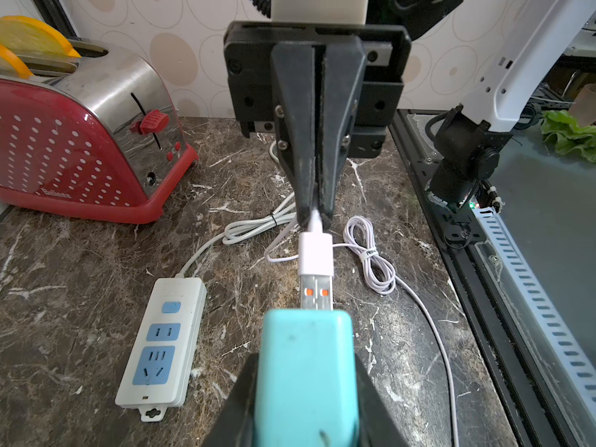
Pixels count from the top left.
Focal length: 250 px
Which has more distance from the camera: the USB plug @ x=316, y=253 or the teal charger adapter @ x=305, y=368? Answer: Looks like the USB plug.
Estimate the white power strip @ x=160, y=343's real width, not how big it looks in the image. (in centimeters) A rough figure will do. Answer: The white power strip @ x=160, y=343: about 6 cm.
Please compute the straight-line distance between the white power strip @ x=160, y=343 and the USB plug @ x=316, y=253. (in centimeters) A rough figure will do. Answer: approx 26 cm
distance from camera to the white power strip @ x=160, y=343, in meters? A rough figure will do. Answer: 0.27 m, roughly.
